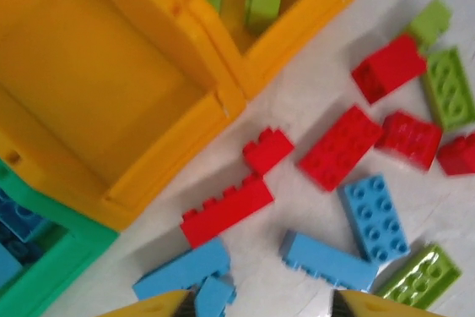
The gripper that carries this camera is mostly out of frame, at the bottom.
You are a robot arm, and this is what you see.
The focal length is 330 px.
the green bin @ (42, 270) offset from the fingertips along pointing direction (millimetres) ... 84
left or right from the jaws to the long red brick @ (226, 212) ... left
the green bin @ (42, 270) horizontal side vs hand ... left
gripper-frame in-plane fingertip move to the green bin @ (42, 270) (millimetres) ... 130 to the left; 59 down
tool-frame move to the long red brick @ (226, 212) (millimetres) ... 23 to the left; 42 down; 121 forward
